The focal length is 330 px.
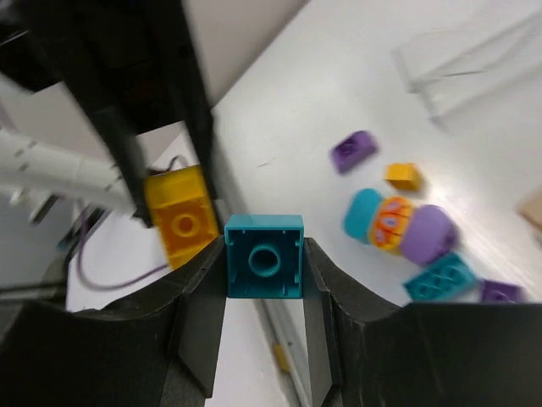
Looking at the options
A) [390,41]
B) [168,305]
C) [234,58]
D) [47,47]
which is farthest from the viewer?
[234,58]

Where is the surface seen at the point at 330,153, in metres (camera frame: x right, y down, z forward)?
(0.078, -0.070, 0.495)

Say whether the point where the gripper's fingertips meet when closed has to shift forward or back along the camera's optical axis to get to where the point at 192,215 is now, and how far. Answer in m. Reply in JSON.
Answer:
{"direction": "forward", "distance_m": 0.043}

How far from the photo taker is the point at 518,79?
36.1 centimetres

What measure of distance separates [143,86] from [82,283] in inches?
34.71

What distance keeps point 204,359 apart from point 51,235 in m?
2.661

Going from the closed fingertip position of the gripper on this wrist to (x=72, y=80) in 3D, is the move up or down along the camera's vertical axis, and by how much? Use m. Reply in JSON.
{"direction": "up", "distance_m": 0.080}

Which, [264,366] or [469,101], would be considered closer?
[469,101]

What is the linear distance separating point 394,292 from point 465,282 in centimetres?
7.8

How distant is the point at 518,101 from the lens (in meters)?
0.353

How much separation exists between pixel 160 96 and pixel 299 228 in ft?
0.383

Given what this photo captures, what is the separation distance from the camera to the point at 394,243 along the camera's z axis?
0.353m

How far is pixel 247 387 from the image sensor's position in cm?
43.7

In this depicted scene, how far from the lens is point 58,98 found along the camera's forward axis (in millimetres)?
670

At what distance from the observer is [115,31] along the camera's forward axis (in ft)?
0.548

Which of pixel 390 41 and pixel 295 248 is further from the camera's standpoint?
pixel 390 41

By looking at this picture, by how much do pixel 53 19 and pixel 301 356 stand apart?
40.2 centimetres

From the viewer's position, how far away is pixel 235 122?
0.689 meters

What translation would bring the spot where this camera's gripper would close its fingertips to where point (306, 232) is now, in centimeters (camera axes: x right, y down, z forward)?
(4.6, 2.6, 32.3)

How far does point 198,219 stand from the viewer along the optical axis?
19.4 centimetres

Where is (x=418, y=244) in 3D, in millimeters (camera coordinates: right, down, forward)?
(142, 44, 336)

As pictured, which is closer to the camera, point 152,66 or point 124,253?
point 152,66

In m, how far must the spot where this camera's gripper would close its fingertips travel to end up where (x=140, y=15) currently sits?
0.132

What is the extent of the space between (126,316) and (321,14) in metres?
0.696

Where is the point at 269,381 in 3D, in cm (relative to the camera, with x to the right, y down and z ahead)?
(-1.1, 23.0, 41.9)

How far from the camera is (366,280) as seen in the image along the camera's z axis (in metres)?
0.391

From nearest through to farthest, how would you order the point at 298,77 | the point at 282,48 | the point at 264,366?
the point at 264,366 → the point at 298,77 → the point at 282,48
